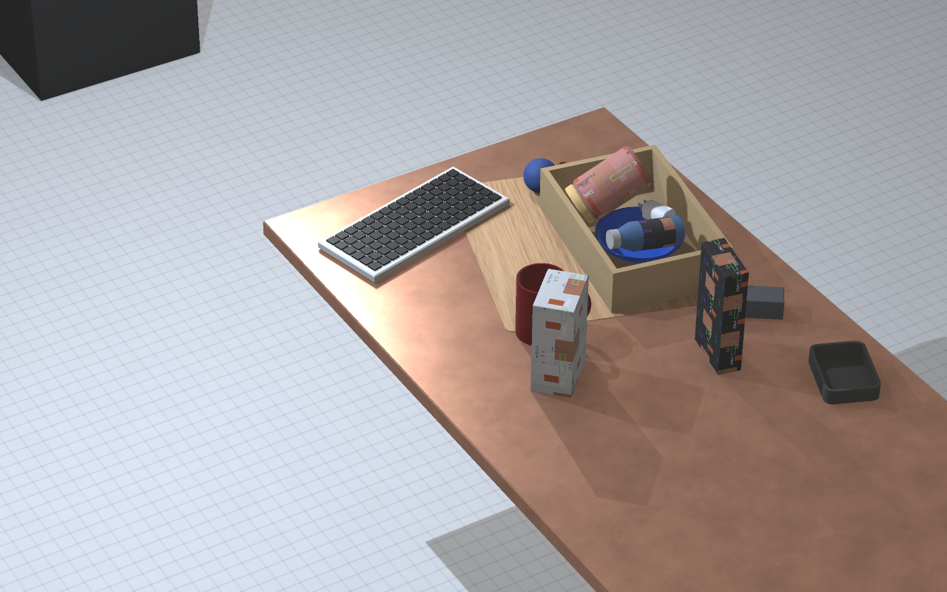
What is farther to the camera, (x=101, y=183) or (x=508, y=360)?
(x=101, y=183)

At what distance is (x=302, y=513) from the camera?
498.0cm

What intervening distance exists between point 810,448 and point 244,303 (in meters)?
1.735

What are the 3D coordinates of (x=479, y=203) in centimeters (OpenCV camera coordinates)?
(0.9, -14.8, 447.6)

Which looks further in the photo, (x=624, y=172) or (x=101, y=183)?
(x=101, y=183)

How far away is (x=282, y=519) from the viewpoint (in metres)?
4.967

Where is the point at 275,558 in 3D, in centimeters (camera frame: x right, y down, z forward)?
(-34.7, 46.0, 488.5)

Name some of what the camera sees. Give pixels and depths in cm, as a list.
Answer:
- box (721, 305): 408.6 cm
- tray (844, 372): 416.1 cm

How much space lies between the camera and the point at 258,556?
4.889 metres

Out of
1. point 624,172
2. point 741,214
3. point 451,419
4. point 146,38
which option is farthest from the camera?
point 146,38

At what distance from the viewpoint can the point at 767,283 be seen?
170.90 inches

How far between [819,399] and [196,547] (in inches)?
51.41

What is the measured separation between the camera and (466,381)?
13.590ft

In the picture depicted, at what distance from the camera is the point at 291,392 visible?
5.252 m

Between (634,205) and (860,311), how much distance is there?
1.100 meters

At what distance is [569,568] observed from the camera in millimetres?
4869

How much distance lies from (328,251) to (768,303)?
2.289ft

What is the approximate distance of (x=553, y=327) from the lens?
4043 mm
